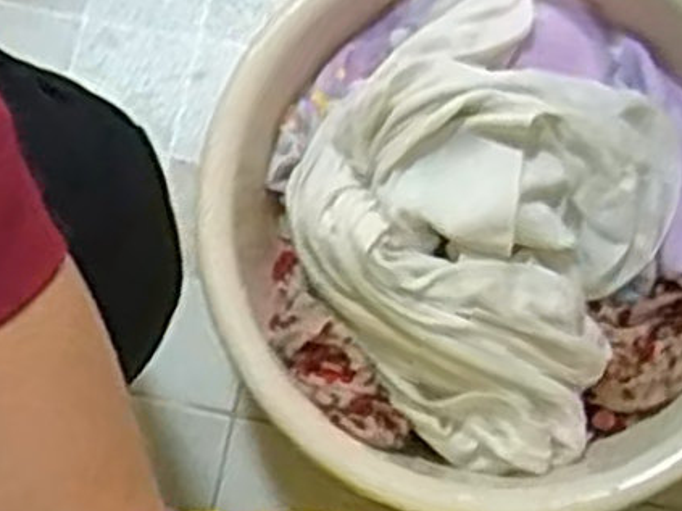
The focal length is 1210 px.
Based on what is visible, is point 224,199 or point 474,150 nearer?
point 474,150

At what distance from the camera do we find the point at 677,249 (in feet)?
2.08

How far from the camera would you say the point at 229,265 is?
25.69 inches

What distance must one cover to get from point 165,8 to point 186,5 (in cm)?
1.4

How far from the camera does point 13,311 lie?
0.28 m

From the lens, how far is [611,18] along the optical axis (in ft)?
2.19

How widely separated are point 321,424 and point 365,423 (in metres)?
0.02

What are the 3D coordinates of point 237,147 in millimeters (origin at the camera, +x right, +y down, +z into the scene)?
(-57, -60, 673)

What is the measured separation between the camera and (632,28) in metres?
0.67

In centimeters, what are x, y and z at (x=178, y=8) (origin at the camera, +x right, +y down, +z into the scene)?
(-10.7, -16.2, 79.4)

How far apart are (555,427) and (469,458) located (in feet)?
0.16

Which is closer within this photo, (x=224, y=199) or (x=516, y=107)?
(x=516, y=107)

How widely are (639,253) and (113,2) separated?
0.39 metres

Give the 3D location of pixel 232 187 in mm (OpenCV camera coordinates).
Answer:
(-60, -38, 675)

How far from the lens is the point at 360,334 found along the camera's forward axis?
62.0 centimetres

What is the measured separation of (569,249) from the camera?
0.62m

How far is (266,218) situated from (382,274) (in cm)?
11.6

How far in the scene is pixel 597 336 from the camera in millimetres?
639

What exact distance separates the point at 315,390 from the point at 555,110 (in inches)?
7.42

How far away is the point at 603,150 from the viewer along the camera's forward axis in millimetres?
619
